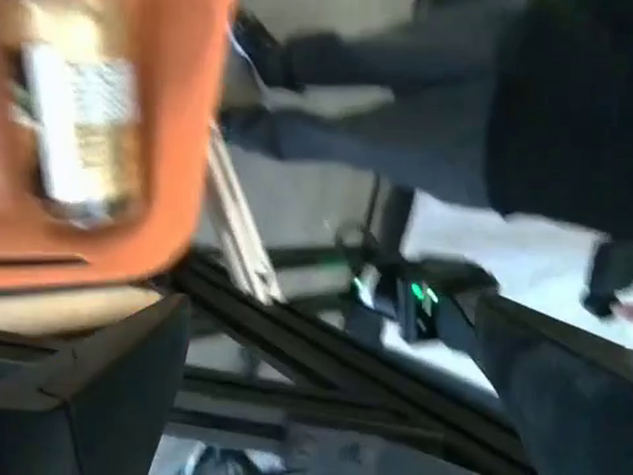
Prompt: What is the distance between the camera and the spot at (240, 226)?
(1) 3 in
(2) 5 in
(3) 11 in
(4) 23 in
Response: 3

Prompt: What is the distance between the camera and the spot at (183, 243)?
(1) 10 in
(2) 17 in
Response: 1

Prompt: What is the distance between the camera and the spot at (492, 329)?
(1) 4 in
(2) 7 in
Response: 1

